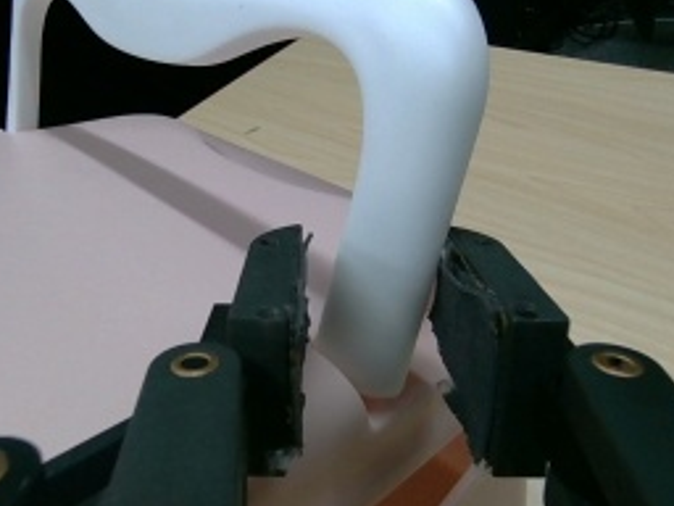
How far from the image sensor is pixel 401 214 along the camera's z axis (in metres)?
0.088

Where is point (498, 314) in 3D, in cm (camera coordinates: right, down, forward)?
(2.1, 0.8, 7.4)

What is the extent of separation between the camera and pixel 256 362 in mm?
72

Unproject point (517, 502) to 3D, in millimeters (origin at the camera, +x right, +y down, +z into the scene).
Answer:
(57, 79, 185)

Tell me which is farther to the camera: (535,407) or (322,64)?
(322,64)

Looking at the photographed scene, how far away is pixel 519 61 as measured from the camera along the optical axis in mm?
540

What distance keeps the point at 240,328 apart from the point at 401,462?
5.2cm

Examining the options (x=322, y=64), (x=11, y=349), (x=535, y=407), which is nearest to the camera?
(x=535, y=407)

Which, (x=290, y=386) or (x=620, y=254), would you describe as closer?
(x=290, y=386)

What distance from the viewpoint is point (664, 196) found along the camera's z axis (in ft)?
1.236

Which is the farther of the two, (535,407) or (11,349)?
(11,349)

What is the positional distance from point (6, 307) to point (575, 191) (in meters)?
0.363

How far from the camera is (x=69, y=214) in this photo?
0.585 ft

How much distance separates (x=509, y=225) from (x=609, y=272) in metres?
0.071

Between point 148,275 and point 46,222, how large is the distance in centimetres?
5.3

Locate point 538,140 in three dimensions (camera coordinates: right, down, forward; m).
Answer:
(0.156, -0.087, 0.446)

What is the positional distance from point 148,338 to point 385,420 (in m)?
0.050

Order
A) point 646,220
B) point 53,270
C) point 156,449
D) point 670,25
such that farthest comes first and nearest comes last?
1. point 670,25
2. point 646,220
3. point 53,270
4. point 156,449

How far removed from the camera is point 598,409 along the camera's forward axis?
0.062m

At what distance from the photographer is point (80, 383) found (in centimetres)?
10.1

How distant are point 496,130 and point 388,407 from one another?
15.88 inches

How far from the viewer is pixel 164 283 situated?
14.1cm

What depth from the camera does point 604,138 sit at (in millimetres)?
432
